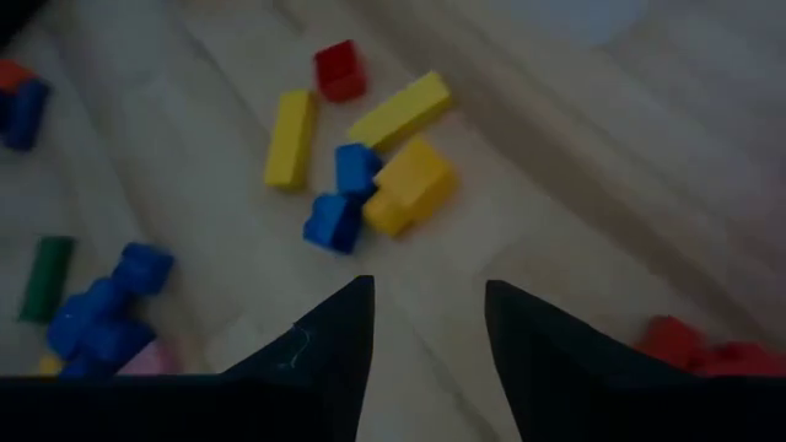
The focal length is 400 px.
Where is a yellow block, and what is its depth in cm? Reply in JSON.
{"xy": [287, 152], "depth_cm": 28.6}
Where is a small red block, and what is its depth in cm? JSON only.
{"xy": [15, 74], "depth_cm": 42.1}
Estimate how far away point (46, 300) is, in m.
0.34
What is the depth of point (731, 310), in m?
0.20
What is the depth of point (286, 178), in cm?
28.1
